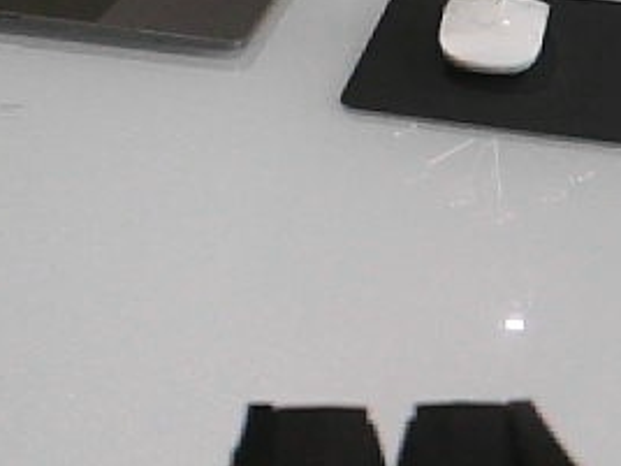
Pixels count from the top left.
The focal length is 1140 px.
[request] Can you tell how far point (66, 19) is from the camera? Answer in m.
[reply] 0.64 m
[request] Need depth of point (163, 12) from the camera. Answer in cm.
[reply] 65 cm
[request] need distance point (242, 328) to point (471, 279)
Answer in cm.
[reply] 10 cm
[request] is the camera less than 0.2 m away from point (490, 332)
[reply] no
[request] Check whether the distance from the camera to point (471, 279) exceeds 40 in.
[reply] no
